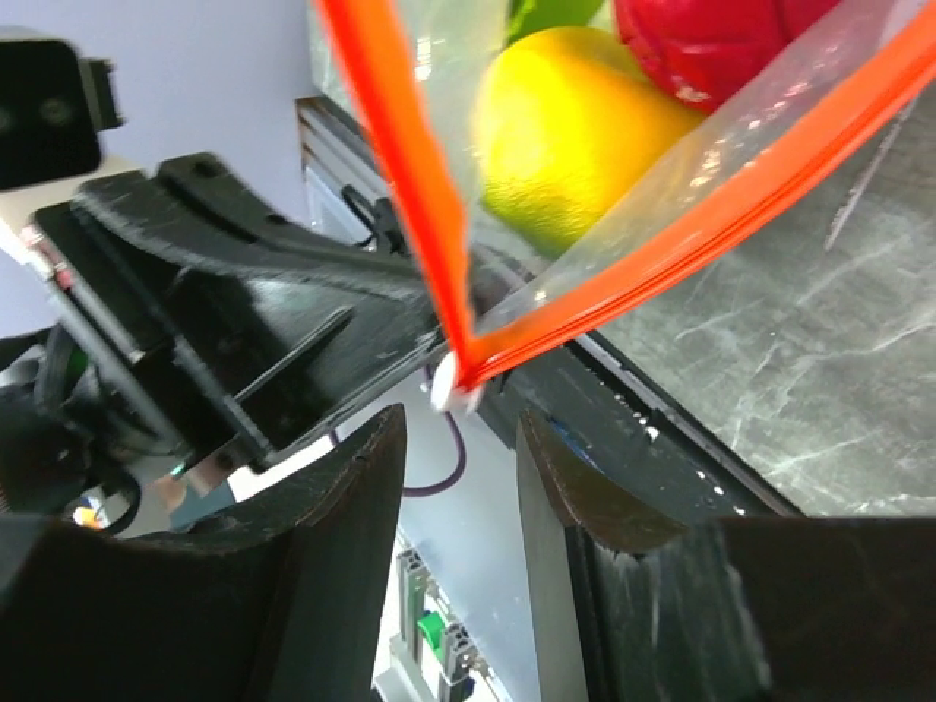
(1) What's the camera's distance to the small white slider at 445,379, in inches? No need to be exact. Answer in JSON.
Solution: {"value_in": 6}
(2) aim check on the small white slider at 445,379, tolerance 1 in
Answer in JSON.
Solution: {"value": true}
